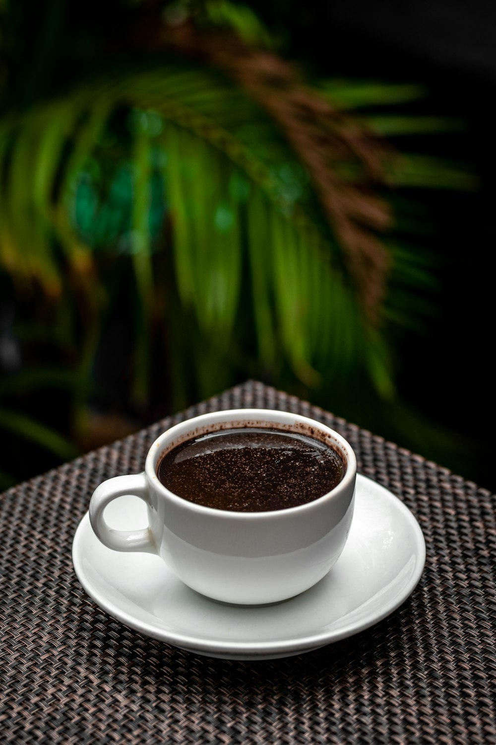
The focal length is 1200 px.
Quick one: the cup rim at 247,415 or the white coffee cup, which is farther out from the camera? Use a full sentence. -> For the white coffee cup versus the cup rim at 247,415, the deeper object is the cup rim.
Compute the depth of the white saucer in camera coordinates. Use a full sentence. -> From where the picture was taken, the white saucer is about 49.0 centimetres away.
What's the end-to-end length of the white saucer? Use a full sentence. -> From one end to the other, the white saucer is roughly 13.8 centimetres.
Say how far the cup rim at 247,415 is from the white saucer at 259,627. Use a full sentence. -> The actual distance between the cup rim at 247,415 and the white saucer at 259,627 is close to 10.4 centimetres.
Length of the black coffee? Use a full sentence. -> Measured along its longest side, the black coffee is about 7.9 centimetres.
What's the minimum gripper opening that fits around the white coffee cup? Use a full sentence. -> From the image, the width of the white coffee cup is estimated at 7.8 centimetres.
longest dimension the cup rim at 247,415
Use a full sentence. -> Taking its longest dimension, the cup rim at 247,415 measures about 8.9 centimetres.
